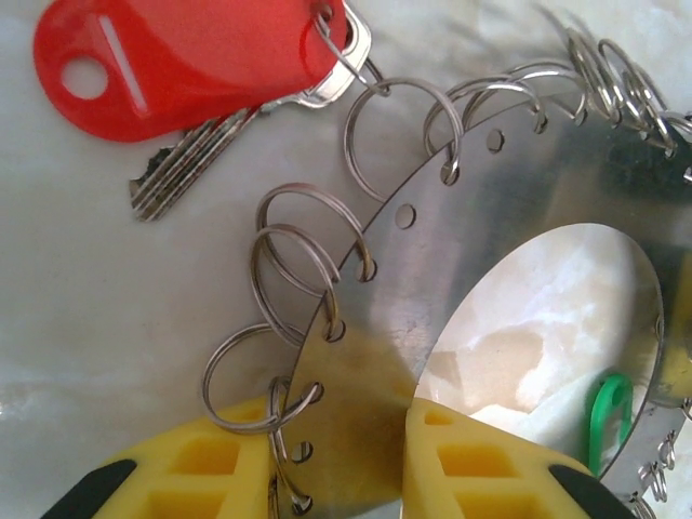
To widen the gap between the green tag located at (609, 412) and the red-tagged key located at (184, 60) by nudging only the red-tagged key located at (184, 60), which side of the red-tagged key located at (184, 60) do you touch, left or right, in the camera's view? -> right
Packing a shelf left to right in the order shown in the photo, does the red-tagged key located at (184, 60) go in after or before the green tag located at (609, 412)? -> before
